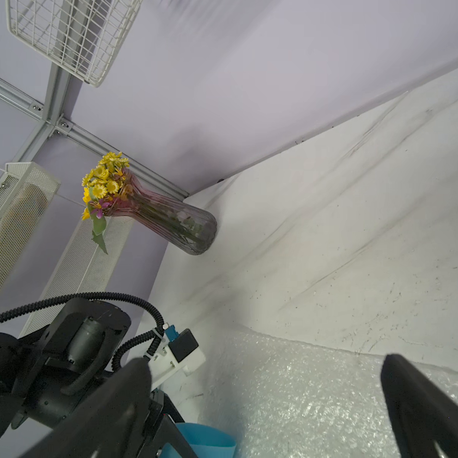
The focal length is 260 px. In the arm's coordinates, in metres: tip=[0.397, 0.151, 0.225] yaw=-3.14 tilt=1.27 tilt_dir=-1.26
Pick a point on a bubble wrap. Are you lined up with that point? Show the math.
Bubble wrap: pixel (294, 396)
Spot straight below the gripper: (440, 416)
Gap right in the picture ≈ -0.150 m
Gap up in the picture ≈ 0.024 m
Picture right, in the arm's axes = (cos(yaw), sin(yaw)) = (cos(-3.14), sin(-3.14)) = (-1.000, -0.002)
Picture up, in the arm's axes = (-sin(yaw), cos(yaw)) = (0.002, -1.000)
Move = gap right × picture right + gap up × picture up = -0.150 × (-1.000, -0.002) + 0.024 × (0.002, -1.000) = (0.150, -0.024) m
Goal = tip + move = (0.397, 0.151) + (0.150, -0.024) = (0.547, 0.127) m
Length of the move = √(0.150² + (-0.024)²) = 0.152 m
Lined up (within 0.02 m)? 0.152 ≥ 0.02, so no
